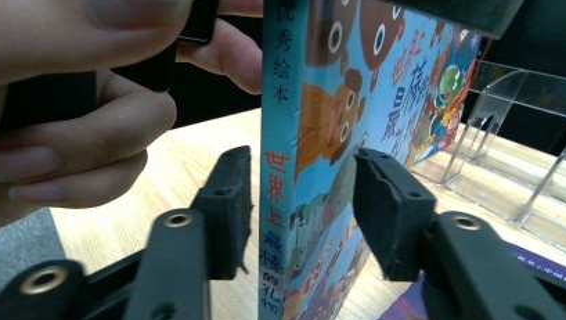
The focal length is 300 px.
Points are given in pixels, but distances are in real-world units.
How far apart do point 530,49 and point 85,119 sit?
6.528ft

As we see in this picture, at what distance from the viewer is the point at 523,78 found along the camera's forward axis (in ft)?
1.235

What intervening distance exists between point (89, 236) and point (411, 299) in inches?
10.16

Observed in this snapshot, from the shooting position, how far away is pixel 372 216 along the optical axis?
0.089m

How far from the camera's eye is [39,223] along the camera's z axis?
114.6cm

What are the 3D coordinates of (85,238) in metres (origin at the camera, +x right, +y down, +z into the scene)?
(-0.170, 0.068, 0.254)

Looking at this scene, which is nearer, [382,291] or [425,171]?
[382,291]

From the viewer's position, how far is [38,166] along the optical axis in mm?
99

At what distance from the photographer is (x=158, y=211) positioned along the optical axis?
11.39 inches

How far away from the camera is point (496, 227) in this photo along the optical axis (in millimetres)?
307

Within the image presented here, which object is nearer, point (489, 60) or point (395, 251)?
point (395, 251)

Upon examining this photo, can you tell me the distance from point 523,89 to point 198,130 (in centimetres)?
43.4

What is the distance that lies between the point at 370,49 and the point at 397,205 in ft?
0.219

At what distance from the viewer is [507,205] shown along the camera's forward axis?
336 mm

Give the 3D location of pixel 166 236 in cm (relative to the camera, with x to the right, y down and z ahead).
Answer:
(-2.5, 1.6, 6.3)

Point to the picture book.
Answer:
(312, 135)

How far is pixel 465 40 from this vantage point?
37.6 centimetres

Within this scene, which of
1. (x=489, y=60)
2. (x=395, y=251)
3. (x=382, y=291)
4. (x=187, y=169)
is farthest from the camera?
(x=489, y=60)
